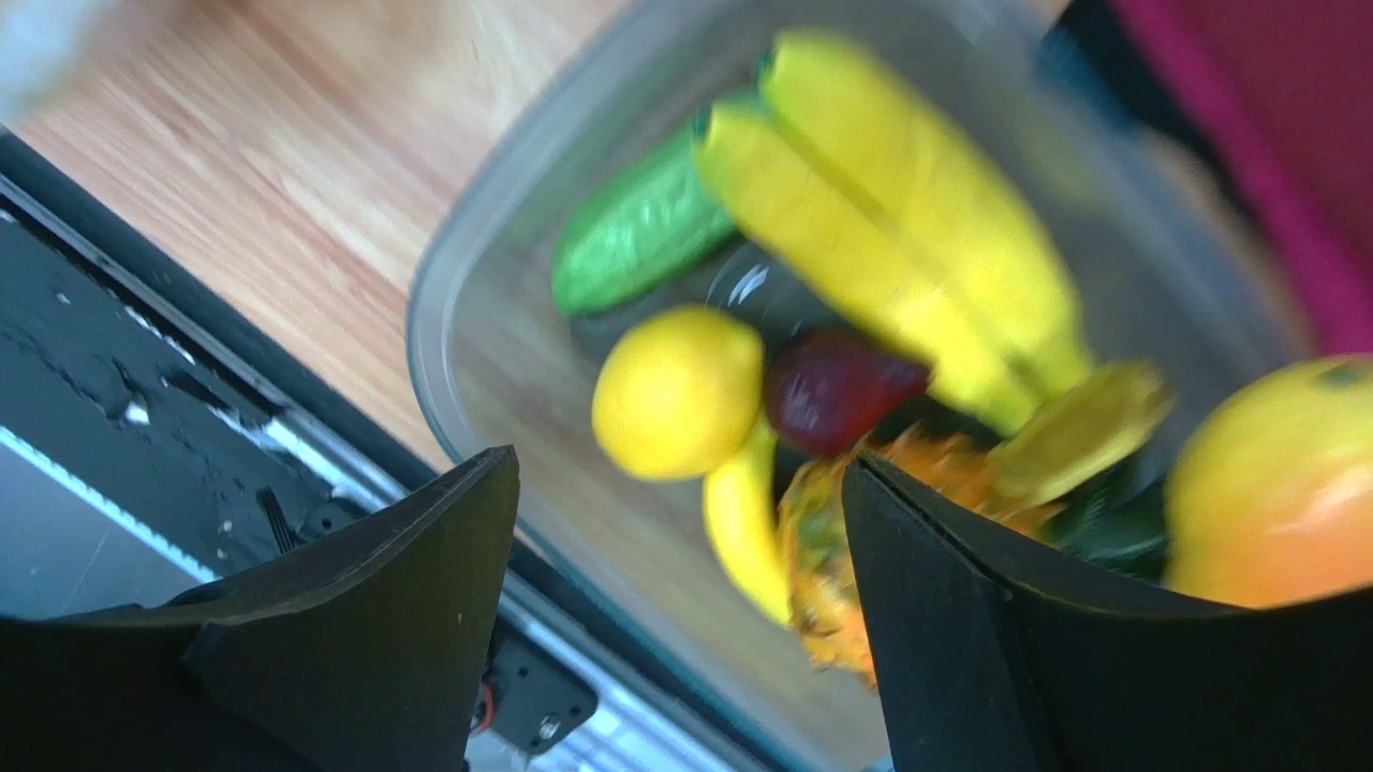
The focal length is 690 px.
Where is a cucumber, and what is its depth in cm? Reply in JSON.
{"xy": [646, 225], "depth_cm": 26.5}
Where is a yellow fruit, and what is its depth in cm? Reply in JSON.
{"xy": [678, 395], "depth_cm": 26.7}
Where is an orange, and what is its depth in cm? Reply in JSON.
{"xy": [1274, 483], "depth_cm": 18.8}
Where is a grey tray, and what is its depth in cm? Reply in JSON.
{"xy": [436, 323], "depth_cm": 25.3}
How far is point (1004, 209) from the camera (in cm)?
25.2
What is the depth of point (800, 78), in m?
0.216
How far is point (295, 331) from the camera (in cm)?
35.0
